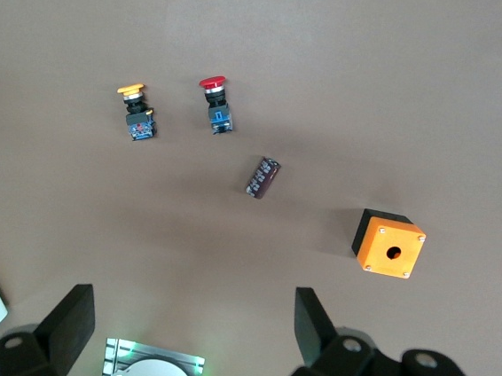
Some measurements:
tool-frame planar end effector move to the orange-yellow-capped button @ 136,112	left 11.0 centimeters; up 10.6 centimeters
TCP to the orange box @ 389,244 along tool axis	32.6 centimeters
approach-axis distance from the gripper tips to the orange-yellow-capped button @ 136,112	35.9 centimeters
fingertip-to-orange box @ 389,244 lateral offset	right 26.2 centimeters
